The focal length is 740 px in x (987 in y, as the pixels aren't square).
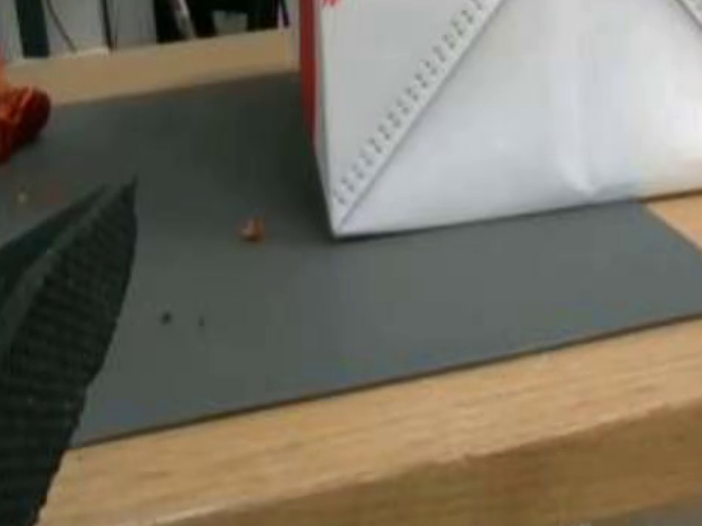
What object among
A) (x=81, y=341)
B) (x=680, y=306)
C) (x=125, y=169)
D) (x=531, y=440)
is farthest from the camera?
(x=125, y=169)

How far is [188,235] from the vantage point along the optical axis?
0.309 m

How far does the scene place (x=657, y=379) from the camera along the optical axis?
0.626 ft

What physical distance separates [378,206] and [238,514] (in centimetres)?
12.5

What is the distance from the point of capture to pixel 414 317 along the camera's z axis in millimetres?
230

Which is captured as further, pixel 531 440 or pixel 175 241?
pixel 175 241

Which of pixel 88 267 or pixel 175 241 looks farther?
pixel 175 241

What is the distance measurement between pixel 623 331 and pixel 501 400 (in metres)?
0.045

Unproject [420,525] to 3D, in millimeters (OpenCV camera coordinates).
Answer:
(17, 46, 180)

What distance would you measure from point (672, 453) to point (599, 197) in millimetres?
116

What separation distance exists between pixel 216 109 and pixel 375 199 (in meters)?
0.243

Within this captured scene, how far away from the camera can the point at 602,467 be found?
18.2 centimetres

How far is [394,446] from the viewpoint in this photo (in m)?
0.183

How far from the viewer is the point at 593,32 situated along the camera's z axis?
10.50 inches

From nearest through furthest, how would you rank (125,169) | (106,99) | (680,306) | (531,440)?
(531,440) < (680,306) < (125,169) < (106,99)

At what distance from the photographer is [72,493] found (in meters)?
0.183

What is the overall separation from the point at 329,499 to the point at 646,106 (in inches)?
6.95

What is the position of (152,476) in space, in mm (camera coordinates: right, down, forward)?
(-48, 39, 185)

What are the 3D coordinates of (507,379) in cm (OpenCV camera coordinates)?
(4.2, 2.3, 19.9)

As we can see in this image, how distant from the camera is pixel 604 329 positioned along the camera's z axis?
0.213 meters

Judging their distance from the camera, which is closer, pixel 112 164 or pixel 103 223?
pixel 103 223

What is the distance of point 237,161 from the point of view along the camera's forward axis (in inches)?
15.29

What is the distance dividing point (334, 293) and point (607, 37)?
125 mm
